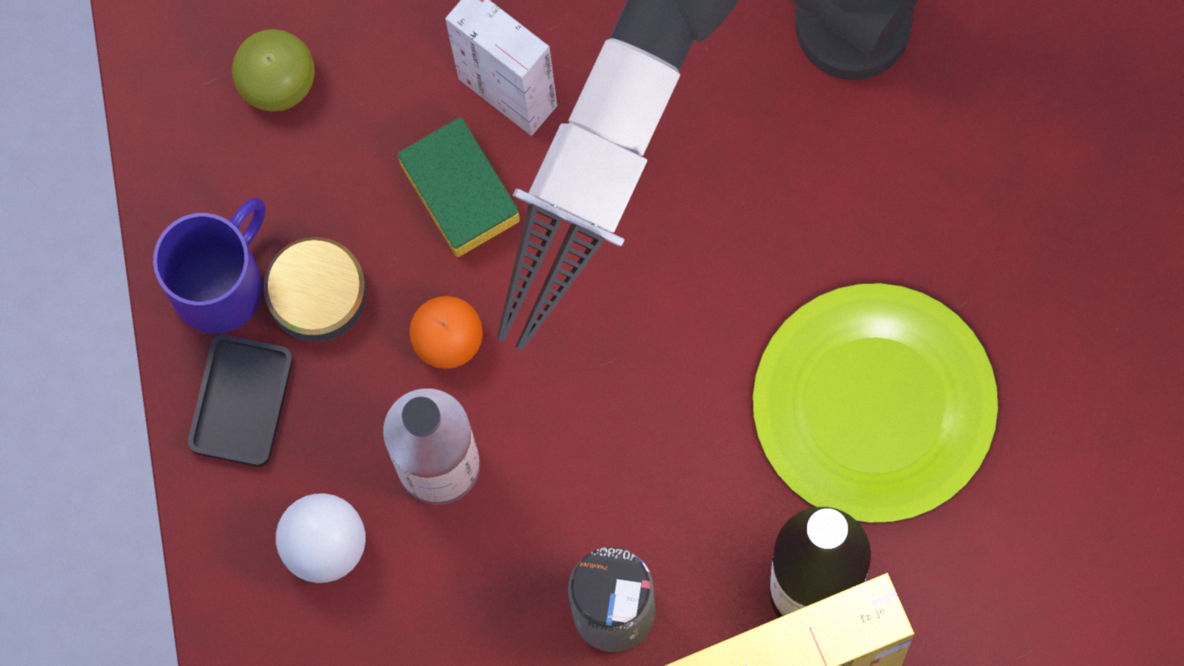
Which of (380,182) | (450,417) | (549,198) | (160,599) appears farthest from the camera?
(160,599)

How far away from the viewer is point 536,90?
3.037m

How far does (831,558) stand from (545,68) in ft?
1.647

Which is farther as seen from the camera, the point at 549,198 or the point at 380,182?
the point at 380,182

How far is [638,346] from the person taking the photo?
308.9 cm

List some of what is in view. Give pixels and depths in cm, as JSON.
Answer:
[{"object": "tray", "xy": [240, 401], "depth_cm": 308.5}, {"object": "plate", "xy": [875, 402], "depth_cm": 306.8}]

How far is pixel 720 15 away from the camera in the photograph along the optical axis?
2.751m

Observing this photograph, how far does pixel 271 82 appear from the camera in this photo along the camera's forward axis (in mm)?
3089

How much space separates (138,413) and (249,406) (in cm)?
100.2

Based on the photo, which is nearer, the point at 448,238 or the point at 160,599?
the point at 448,238

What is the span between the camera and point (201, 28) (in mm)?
3164

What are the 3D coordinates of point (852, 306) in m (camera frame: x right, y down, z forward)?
(0.219, -0.022, 3.079)

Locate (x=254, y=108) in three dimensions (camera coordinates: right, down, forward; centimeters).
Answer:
(-29.0, -19.3, 314.7)

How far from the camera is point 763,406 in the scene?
3060 mm

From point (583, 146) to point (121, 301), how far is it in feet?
4.848

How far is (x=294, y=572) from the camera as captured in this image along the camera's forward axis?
118.50 inches

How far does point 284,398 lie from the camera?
3088 millimetres

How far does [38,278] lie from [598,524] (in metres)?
1.239
